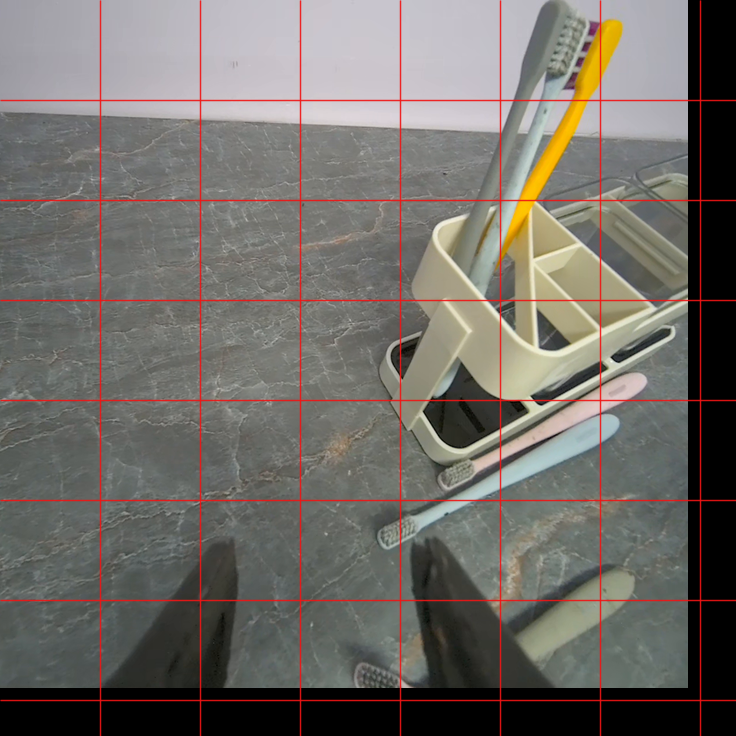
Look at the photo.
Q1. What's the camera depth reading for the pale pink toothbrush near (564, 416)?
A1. Roughly 262 millimeters from the viewpoint.

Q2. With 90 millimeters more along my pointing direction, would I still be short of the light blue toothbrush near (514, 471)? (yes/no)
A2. yes

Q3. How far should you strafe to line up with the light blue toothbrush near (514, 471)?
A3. About 121 millimeters to the right.

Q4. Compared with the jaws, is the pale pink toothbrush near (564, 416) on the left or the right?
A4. Pretty sure it's right.

